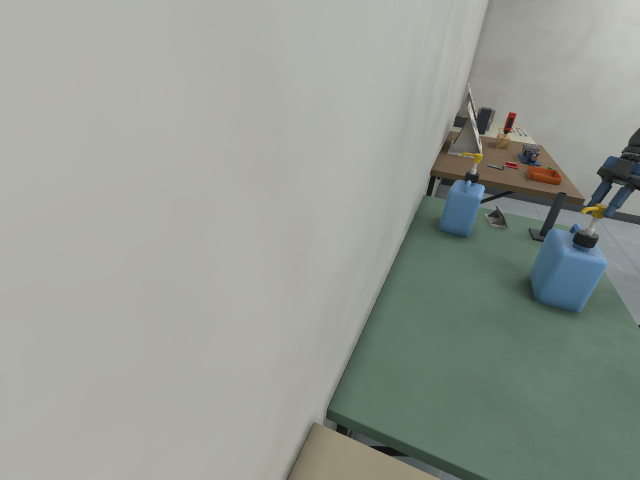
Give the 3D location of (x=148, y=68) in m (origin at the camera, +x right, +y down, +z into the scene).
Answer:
(-0.055, -0.055, 0.111)

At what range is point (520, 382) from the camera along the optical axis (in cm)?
71.0

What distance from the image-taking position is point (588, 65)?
331.3 centimetres

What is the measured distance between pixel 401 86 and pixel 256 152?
38.9 centimetres

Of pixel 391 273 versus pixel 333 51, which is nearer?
pixel 333 51

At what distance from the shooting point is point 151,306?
0.140 metres

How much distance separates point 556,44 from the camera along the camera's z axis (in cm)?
334.0

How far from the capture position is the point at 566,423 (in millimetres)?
635

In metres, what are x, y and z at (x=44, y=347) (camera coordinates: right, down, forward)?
(-0.083, 0.032, 0.103)

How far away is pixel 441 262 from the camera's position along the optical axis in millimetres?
1113

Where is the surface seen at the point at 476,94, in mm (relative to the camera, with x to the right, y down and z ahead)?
(1719, -1598, 3766)

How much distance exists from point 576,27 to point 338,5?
4.272m

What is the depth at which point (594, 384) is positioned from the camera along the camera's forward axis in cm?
72.3

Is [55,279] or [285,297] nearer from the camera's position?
[55,279]

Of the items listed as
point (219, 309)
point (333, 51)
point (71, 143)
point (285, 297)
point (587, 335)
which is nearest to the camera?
point (71, 143)

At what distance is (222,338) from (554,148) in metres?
4.466

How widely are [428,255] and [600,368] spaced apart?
520mm

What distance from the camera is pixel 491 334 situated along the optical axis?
2.726ft

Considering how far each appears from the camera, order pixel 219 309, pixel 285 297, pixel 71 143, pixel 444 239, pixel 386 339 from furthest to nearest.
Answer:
1. pixel 444 239
2. pixel 386 339
3. pixel 285 297
4. pixel 219 309
5. pixel 71 143

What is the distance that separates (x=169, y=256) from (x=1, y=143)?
2.75 inches

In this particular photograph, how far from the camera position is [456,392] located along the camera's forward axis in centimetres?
67.4

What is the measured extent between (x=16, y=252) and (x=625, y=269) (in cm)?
368.3

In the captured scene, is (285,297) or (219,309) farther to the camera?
(285,297)
